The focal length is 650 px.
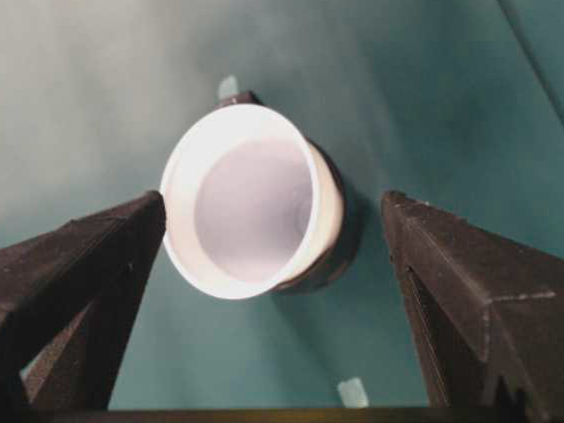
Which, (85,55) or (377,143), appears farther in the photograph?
(85,55)

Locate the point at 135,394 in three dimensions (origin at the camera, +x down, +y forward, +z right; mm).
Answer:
(103, 365, -82)

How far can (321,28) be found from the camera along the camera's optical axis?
378 millimetres

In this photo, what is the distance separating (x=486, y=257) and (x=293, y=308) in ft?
0.83

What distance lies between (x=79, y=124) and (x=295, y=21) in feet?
0.49

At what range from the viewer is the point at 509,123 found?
1.106 ft

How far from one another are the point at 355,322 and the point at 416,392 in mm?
46

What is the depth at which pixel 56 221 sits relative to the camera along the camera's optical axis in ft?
1.32

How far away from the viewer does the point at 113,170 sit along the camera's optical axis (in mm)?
398

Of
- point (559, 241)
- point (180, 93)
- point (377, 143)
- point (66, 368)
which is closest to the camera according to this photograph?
point (66, 368)

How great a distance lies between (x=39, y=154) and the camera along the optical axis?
1.364 feet

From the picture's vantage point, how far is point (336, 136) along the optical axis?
0.36 m

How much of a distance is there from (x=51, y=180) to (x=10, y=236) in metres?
0.04

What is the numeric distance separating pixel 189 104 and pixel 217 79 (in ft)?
0.07

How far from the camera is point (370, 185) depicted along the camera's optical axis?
1.153 feet

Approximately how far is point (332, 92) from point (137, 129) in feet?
0.40

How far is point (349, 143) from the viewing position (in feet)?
1.18

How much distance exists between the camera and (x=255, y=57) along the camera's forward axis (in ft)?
1.27

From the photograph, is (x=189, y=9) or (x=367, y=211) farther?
(x=189, y=9)

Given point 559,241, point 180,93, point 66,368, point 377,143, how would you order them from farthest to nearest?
1. point 180,93
2. point 377,143
3. point 559,241
4. point 66,368

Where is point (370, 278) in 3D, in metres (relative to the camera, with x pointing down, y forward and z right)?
(0.035, 0.341, 0.047)

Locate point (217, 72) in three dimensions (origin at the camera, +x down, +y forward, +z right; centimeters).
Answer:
(-8.4, 39.1, -3.9)
